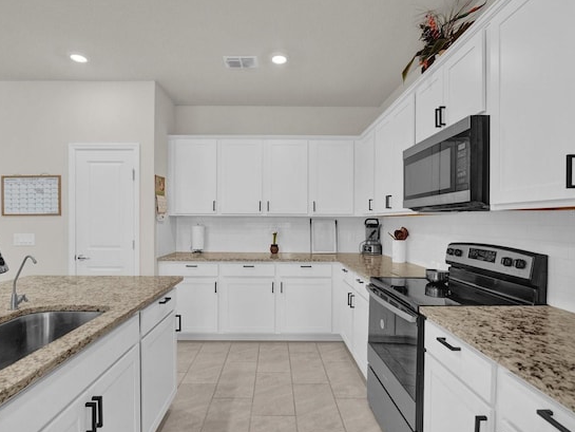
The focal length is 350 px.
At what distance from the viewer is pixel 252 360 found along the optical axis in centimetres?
329

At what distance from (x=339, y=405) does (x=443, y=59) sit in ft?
7.83

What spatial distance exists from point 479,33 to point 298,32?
137cm

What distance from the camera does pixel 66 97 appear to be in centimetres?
354

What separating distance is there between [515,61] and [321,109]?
310 cm

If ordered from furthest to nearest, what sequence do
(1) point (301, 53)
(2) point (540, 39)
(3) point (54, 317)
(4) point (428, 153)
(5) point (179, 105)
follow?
(5) point (179, 105) → (1) point (301, 53) → (4) point (428, 153) → (3) point (54, 317) → (2) point (540, 39)

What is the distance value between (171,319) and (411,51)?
2.85 meters

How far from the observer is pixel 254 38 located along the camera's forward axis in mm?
2714

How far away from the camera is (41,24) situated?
2.51 meters

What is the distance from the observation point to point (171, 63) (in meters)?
3.16

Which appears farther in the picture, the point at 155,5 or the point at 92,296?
the point at 155,5

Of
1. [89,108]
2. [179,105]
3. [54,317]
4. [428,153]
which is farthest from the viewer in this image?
[179,105]

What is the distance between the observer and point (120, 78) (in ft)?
11.4

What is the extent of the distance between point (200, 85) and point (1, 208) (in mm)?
2481

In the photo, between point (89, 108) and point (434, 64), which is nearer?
point (434, 64)

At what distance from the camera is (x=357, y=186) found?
4.08m

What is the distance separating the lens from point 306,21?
2.50 m

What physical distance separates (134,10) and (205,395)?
2839 millimetres

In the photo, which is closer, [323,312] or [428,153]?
[428,153]

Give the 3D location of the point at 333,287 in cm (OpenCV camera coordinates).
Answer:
(50, 78, 377)

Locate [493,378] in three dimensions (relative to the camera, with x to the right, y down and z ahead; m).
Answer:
(0.66, 0.52, 1.14)

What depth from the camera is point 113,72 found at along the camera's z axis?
10.9ft

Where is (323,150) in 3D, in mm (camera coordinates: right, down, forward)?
(415, -768, 4072)
